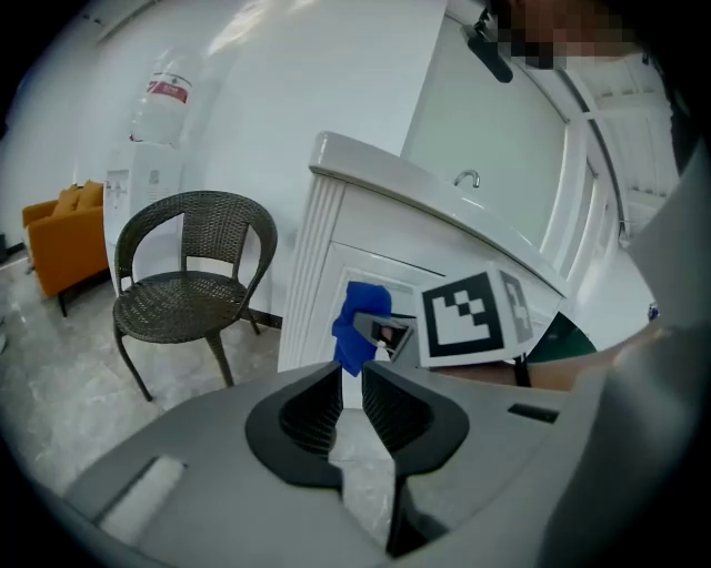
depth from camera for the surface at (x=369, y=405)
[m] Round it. Its depth is about 0.10 meters.
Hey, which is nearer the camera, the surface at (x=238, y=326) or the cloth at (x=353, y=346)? Should be the cloth at (x=353, y=346).
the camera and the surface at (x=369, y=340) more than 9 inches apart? no
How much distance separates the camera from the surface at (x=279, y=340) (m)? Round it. About 0.83 meters.
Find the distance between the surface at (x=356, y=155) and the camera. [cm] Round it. Roughly 18 centimeters from the viewpoint.
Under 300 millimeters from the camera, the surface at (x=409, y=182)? yes
